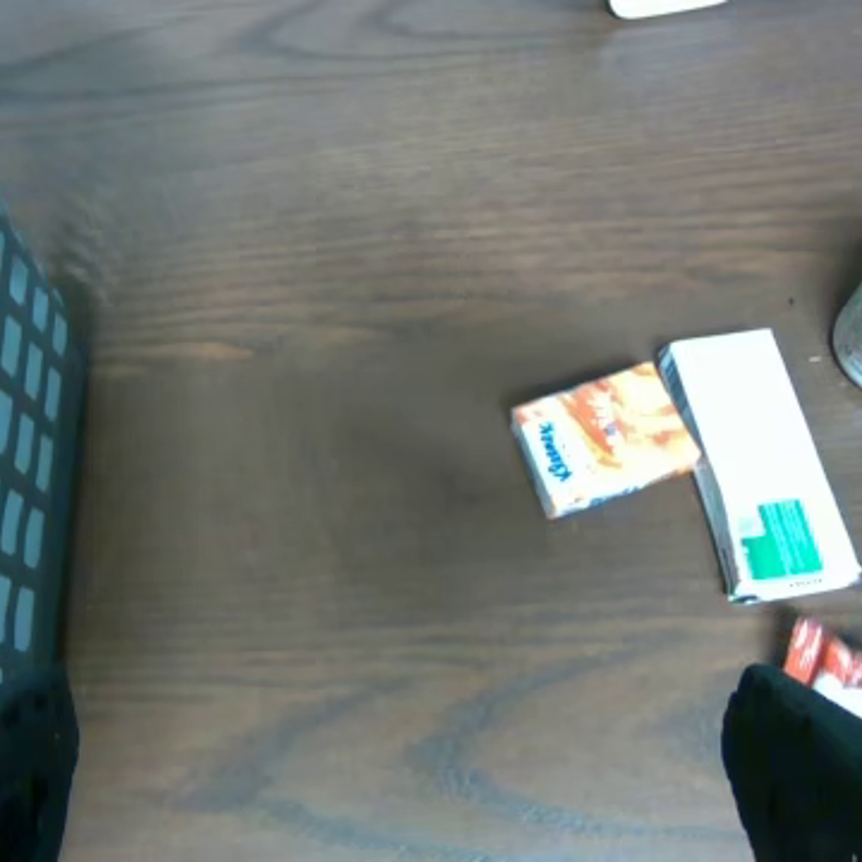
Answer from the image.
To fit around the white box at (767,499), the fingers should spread 0.05 m.
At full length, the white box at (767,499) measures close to 0.12 m.
